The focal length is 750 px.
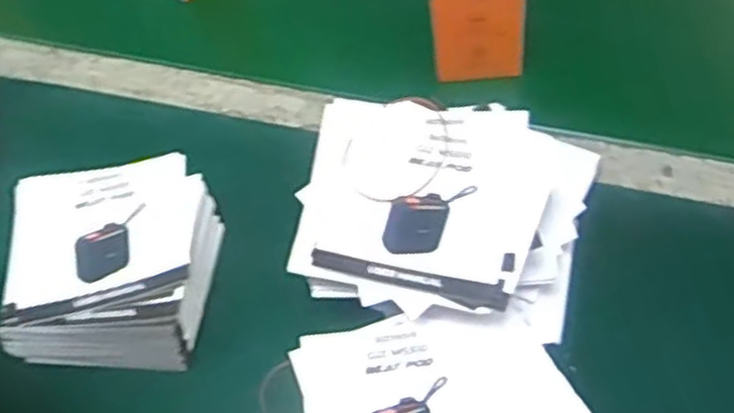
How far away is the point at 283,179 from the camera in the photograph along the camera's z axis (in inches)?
21.09

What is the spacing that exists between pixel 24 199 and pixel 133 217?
0.229ft

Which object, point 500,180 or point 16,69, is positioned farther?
point 16,69

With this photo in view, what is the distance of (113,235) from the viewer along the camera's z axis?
0.496 metres

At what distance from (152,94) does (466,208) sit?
0.985 ft

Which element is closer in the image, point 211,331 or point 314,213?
point 314,213

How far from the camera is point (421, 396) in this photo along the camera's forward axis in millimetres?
402

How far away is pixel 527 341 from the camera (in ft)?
1.362

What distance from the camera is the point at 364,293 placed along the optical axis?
15.98 inches

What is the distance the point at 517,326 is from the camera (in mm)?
420

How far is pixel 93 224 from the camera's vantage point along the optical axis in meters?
0.503

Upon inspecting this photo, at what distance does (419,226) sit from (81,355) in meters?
0.229

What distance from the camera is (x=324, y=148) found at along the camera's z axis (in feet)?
1.461

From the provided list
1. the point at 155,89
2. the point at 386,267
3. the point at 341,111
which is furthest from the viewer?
the point at 155,89

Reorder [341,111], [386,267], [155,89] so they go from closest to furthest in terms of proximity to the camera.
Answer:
[386,267] → [341,111] → [155,89]

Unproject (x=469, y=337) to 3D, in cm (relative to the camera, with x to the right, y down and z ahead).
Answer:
(5.8, 7.4, 41.7)

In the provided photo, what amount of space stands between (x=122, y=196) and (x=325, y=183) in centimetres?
15.2

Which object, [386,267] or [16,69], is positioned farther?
[16,69]

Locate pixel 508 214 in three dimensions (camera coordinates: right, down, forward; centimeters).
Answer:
(7.7, 0.4, 40.4)

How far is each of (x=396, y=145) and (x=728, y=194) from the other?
24.0 centimetres

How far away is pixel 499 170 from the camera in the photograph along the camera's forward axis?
41.9cm

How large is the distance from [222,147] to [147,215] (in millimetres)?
86

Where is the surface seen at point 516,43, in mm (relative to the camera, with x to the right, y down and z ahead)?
(109, -118, 545)
